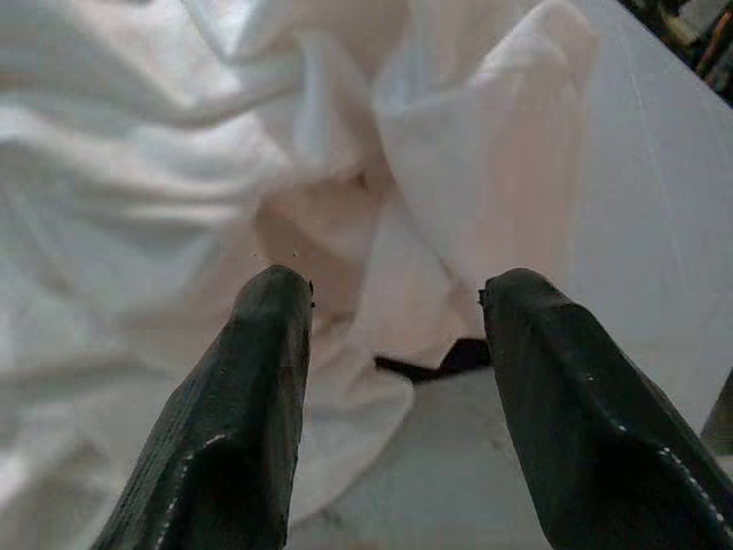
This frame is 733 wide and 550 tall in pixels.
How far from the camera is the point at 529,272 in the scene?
0.096m

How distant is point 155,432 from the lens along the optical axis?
0.062 meters

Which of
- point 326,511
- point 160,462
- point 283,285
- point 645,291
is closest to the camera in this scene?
point 160,462

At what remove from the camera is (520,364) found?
78mm

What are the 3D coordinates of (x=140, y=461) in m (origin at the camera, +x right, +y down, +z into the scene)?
(-0.029, 0.025, 0.060)

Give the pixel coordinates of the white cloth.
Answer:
(172, 172)

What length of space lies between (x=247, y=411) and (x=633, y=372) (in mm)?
52

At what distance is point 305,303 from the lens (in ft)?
0.296

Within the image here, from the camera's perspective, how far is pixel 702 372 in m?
0.300

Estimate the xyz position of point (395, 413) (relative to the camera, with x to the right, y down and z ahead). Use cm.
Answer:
(1.3, 6.0, 19.8)

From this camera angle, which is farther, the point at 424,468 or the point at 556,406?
the point at 424,468

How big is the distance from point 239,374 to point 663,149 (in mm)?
473

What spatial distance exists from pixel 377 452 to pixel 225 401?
149 millimetres

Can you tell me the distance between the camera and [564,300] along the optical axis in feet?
0.264

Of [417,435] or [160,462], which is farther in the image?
[417,435]

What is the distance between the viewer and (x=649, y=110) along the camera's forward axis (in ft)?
1.458

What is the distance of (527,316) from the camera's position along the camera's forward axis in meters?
0.078
